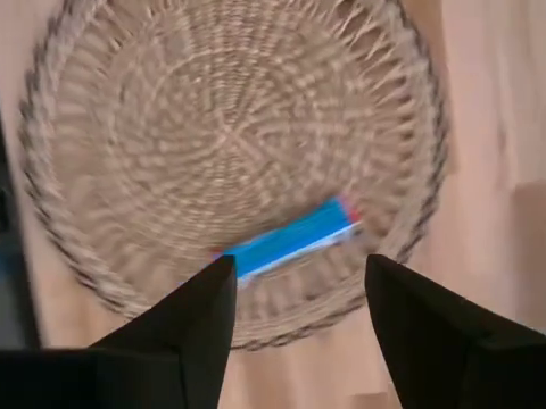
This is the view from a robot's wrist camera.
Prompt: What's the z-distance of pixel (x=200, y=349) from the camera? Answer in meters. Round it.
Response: 0.07 m

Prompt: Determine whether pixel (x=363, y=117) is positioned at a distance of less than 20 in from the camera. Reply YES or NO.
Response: YES

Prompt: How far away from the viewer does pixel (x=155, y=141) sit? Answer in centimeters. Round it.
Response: 33 cm

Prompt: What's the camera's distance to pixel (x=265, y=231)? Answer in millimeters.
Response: 331 mm

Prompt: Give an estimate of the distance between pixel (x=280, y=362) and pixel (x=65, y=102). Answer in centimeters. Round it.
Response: 31 cm

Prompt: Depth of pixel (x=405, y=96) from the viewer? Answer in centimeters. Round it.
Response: 32 cm

